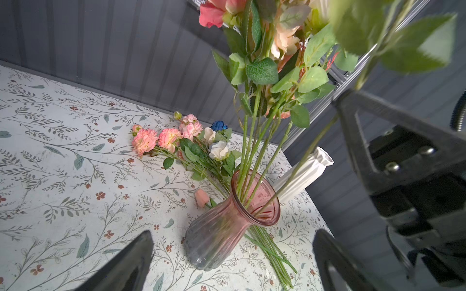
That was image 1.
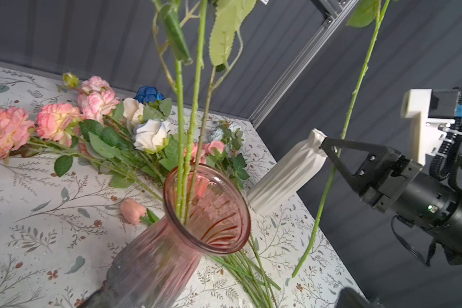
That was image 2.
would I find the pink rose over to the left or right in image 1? left
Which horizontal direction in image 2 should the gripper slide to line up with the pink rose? left
